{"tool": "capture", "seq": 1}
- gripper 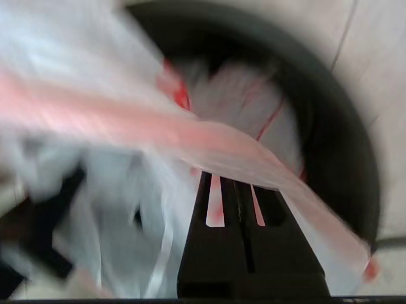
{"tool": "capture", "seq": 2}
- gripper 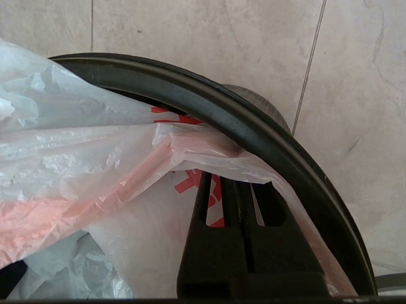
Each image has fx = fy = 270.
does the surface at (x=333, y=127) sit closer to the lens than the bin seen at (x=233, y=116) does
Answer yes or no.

no

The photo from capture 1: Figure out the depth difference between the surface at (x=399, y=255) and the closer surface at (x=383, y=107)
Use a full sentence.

From the camera, the surface at (x=399, y=255) is more distant than the surface at (x=383, y=107) by 6.0cm.

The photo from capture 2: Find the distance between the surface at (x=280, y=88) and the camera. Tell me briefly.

The surface at (x=280, y=88) lies at roughly 34.4cm from the camera.

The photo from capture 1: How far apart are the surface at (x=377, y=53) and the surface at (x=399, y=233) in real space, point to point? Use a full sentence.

Going straight from the surface at (x=377, y=53) to the surface at (x=399, y=233) covers 26.9cm.

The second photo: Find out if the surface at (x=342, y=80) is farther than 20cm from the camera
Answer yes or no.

yes

